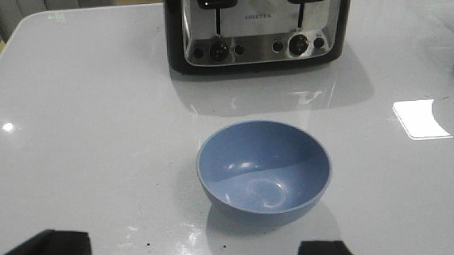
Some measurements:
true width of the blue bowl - 5.1in
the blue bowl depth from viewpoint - 17.8in
